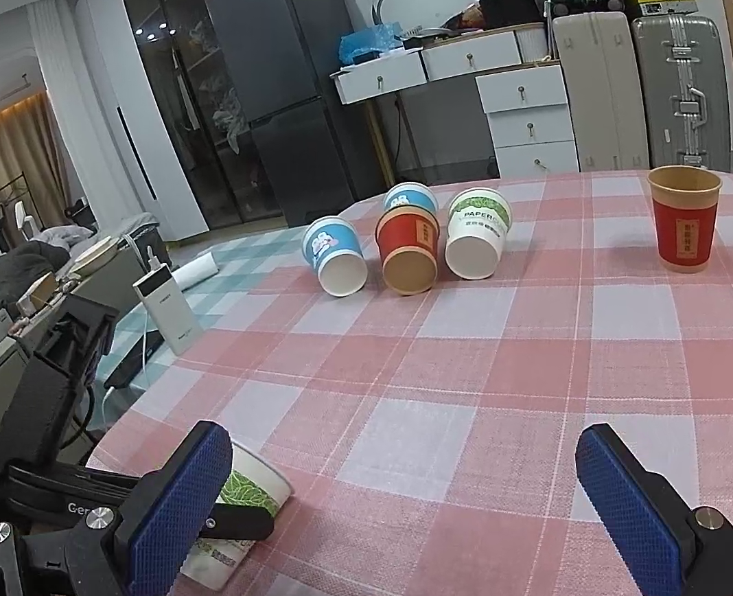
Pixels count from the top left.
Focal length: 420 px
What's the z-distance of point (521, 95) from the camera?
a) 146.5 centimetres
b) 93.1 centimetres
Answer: a
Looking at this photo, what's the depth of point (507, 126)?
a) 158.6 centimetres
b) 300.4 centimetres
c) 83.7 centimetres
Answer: a
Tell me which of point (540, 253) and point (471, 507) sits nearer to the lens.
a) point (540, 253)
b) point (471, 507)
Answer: b
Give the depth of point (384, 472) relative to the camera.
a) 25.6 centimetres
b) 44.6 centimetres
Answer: a
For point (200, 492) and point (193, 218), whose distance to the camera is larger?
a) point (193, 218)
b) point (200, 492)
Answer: a
